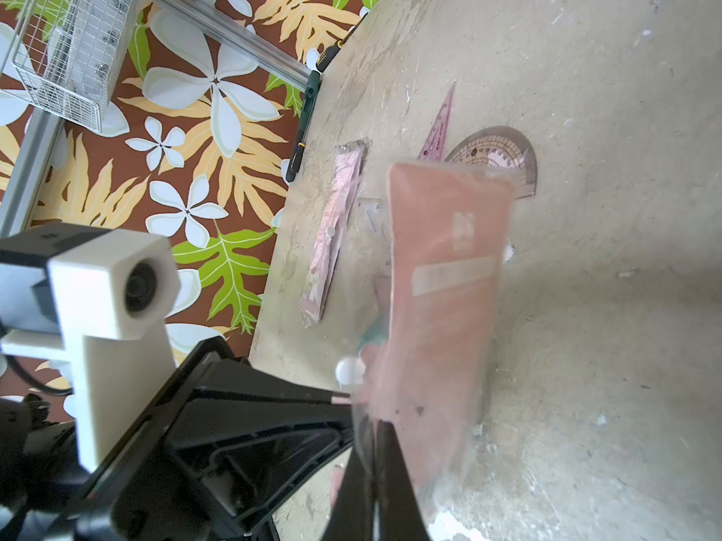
Measured from the camera, the spot at pixel (x=174, y=231) is 638 mm away.
The distance from the camera to the spot at pixel (x=324, y=45) is 652 mm.
Looking through the camera, the spot at pixel (x=150, y=491) is about 116 mm away.
The camera sees the spot at pixel (x=323, y=89) at a depth of 631 mm.
Measured point to point, the spot at pixel (x=103, y=35) and the spot at pixel (x=654, y=512) are 708 mm apart.
